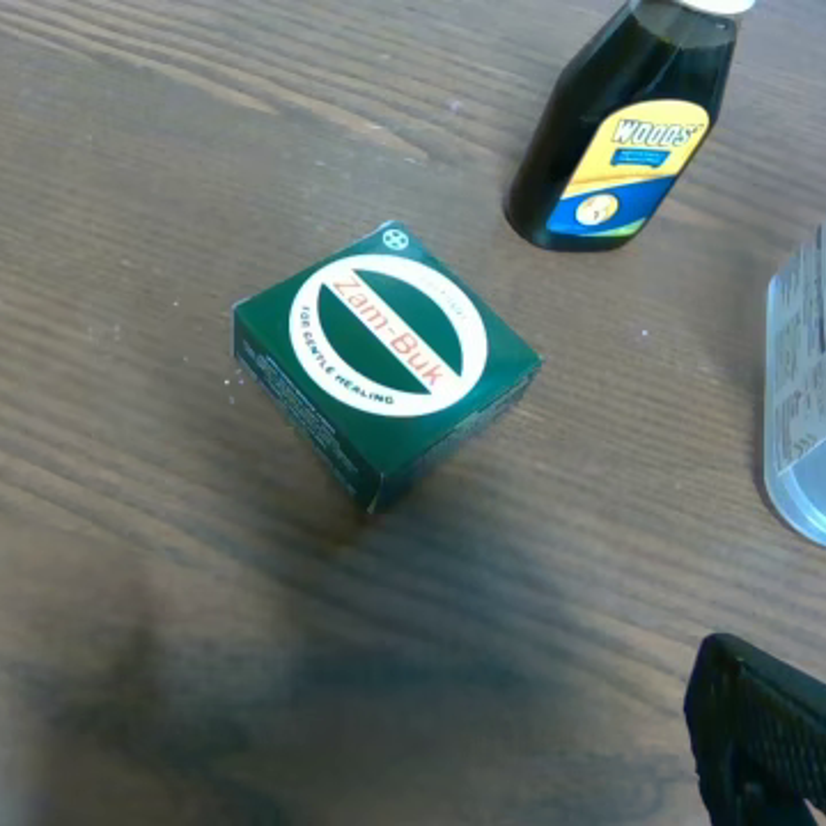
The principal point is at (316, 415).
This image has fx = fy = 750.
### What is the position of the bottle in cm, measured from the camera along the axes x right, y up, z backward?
(9.3, 9.0, -22.1)

